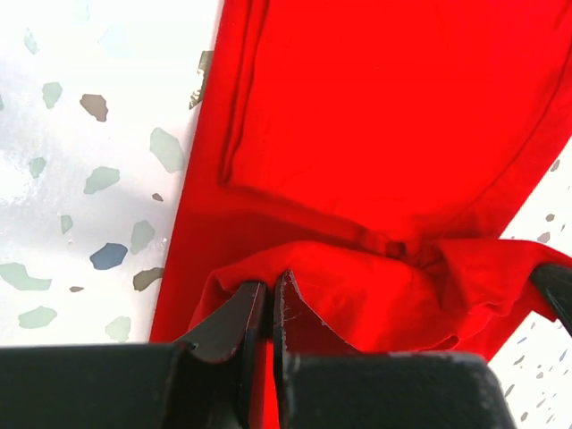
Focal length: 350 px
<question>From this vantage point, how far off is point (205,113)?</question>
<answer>5.9 inches.</answer>
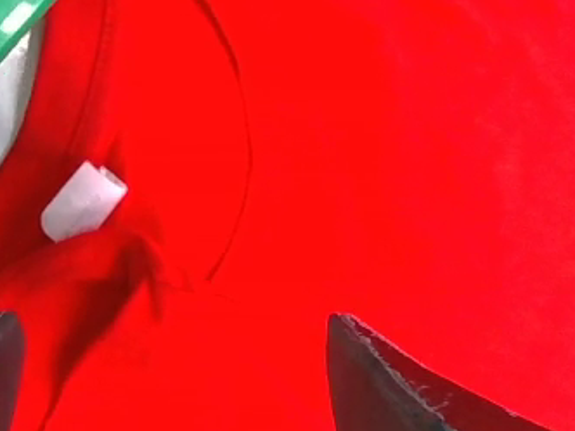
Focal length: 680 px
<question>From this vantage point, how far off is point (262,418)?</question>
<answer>10.3 inches.</answer>
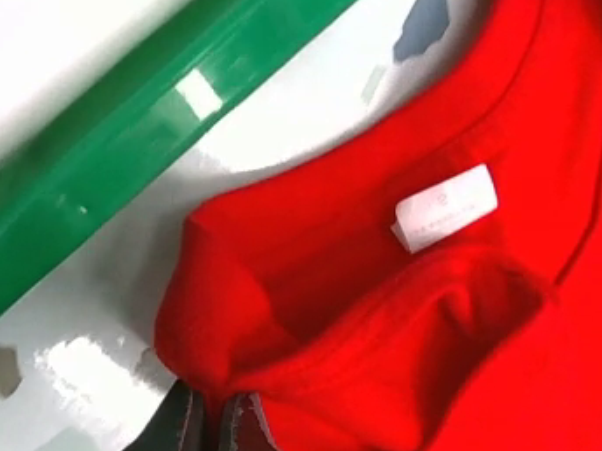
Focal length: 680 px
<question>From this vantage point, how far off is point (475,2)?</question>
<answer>7.4 inches.</answer>
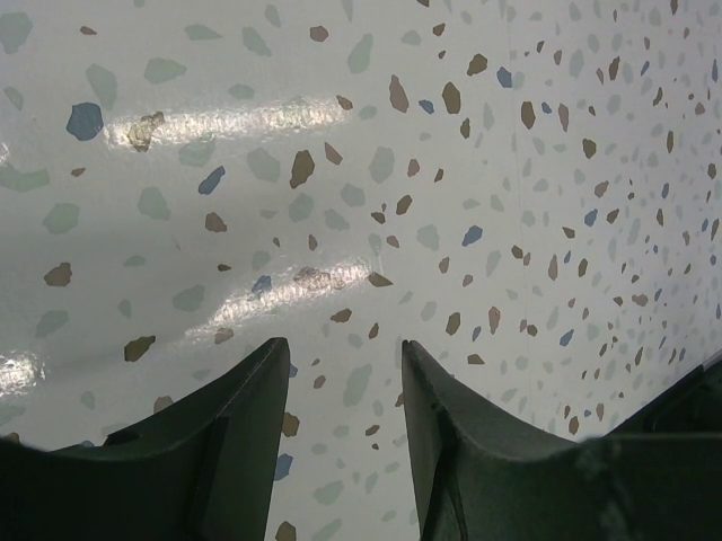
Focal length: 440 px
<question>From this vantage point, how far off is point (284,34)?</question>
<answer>8.4 inches.</answer>
